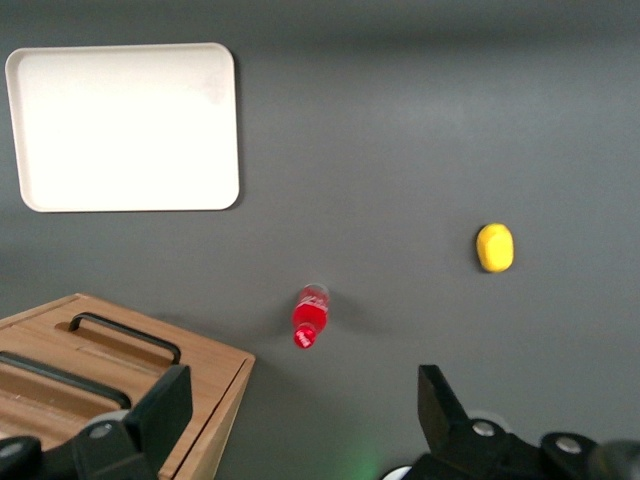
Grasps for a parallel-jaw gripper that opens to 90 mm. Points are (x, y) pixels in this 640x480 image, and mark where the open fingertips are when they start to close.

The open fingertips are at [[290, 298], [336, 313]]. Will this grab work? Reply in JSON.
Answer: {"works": false, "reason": "misses"}

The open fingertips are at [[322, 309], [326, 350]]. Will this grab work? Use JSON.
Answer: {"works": false, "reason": "slips"}

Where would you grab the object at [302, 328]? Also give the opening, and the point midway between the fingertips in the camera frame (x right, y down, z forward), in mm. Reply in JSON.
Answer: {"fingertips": [[288, 327], [323, 333]], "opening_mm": 49, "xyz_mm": [-25, 122, 520]}

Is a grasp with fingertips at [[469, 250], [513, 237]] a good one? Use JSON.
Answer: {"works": true}

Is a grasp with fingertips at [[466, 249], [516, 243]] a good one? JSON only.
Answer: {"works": true}

